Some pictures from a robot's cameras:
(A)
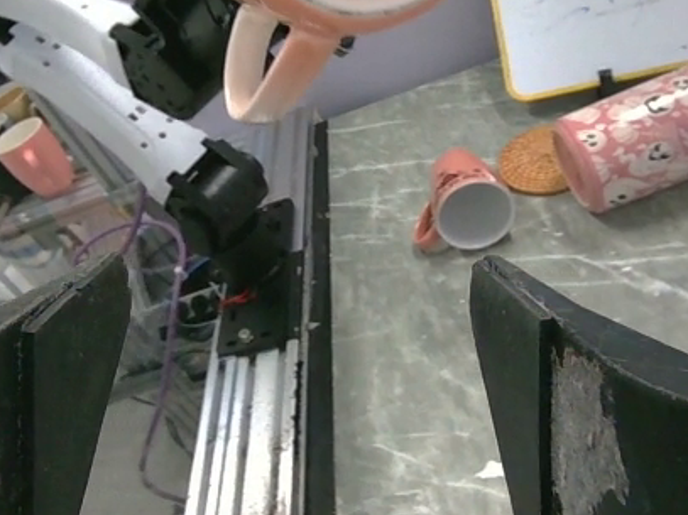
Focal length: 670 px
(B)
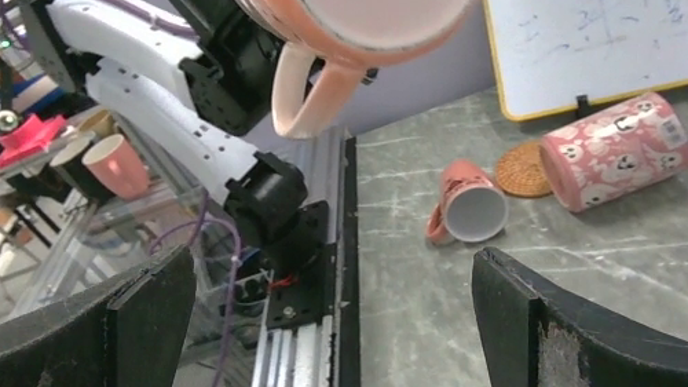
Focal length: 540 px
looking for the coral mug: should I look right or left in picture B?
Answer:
right
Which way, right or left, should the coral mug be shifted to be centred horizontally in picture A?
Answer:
left
